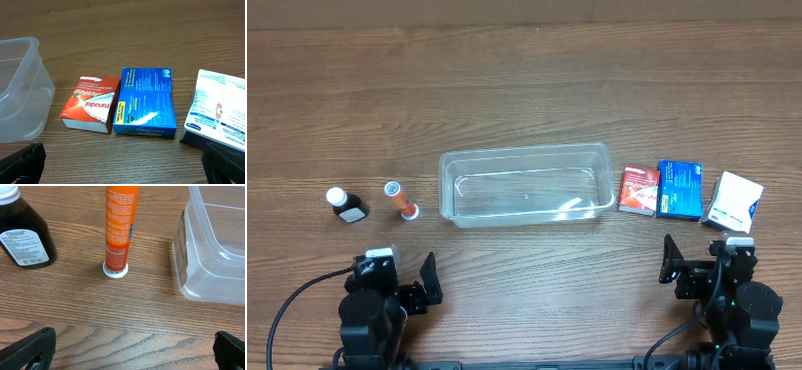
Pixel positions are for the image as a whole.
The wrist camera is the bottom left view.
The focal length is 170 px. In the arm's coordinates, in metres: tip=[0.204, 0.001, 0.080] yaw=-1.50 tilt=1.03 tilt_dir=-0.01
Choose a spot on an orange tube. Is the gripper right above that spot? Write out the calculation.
Orange tube: at (119, 229)
Going straight down, the gripper lands at: (120, 358)
Error right in the image: about -0.013 m
Error up in the image: about 0.096 m
Image right, in the arm's axes = (cos(yaw), sin(yaw)) = (cos(-1.50), sin(-1.50)) = (0.071, -0.997)
Image up, in the arm's axes = (-sin(yaw), cos(yaw)) = (0.997, 0.071)
Move = error right * image right + error up * image up = -0.013 * (0.071, -0.997) + 0.096 * (0.997, 0.071) = (0.095, 0.020) m
New position = tip + move = (0.204, 0.001) + (0.095, 0.020) = (0.299, 0.021) m
Distance to move = sqrt(0.095^2 + 0.020^2) = 0.097 m
Lined up (within 0.02 m)? 0.097 >= 0.02, so no
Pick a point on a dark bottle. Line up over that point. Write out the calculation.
Dark bottle: at (19, 229)
Going straight down, the gripper lands at: (120, 358)
Error right in the image: about -0.108 m
Error up in the image: about 0.101 m
Image right, in the arm's axes = (cos(yaw), sin(yaw)) = (cos(-1.50), sin(-1.50)) = (0.071, -0.997)
Image up, in the arm's axes = (-sin(yaw), cos(yaw)) = (0.997, 0.071)
Move = error right * image right + error up * image up = -0.108 * (0.071, -0.997) + 0.101 * (0.997, 0.071) = (0.093, 0.115) m
New position = tip + move = (0.204, 0.001) + (0.093, 0.115) = (0.297, 0.116) m
Distance to move = sqrt(0.093^2 + 0.115^2) = 0.148 m
Lined up to begin with (within 0.02 m)? 0.148 >= 0.02, so no
